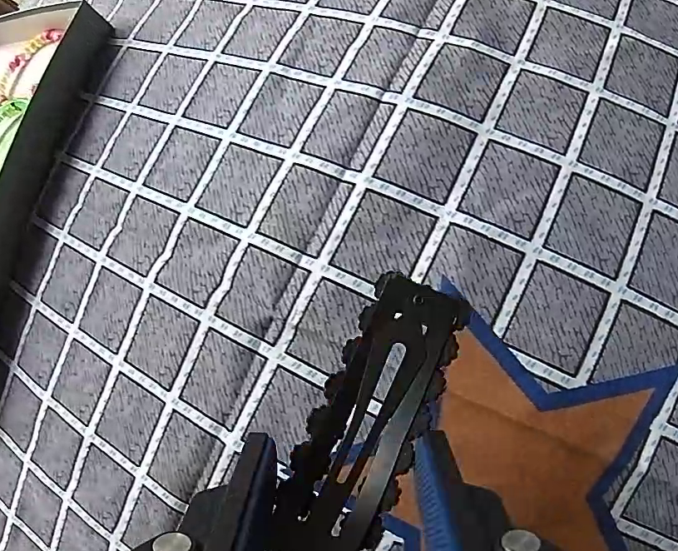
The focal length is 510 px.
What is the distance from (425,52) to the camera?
0.231m

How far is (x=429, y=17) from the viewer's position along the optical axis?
0.238 metres

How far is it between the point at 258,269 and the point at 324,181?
0.050m

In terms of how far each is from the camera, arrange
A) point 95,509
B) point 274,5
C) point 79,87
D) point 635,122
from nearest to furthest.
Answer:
1. point 635,122
2. point 95,509
3. point 274,5
4. point 79,87

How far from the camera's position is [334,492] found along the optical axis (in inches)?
4.56

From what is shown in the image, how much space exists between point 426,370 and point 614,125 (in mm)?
157

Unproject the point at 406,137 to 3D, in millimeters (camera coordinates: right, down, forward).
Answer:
(30, -62, 223)

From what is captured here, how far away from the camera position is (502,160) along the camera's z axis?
212 millimetres

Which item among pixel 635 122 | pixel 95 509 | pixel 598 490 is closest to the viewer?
pixel 598 490

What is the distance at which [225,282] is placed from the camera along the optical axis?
23.4 cm

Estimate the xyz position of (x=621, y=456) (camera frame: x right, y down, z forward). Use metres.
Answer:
(0.113, 0.070, 0.172)

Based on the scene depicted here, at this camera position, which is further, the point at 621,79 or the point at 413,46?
the point at 413,46

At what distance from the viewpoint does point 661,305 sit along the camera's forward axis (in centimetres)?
18.0

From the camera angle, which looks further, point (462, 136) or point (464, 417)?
point (462, 136)

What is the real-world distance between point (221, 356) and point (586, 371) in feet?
0.516

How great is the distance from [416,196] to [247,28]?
145 millimetres

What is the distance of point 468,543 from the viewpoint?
75 millimetres

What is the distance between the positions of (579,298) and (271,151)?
0.510 feet

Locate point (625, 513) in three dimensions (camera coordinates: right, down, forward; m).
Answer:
(0.115, 0.093, 0.166)

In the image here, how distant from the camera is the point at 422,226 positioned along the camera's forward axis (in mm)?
216

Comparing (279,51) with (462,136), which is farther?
(279,51)

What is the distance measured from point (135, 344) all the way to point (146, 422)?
0.040 m

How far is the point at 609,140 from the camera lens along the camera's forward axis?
200 millimetres
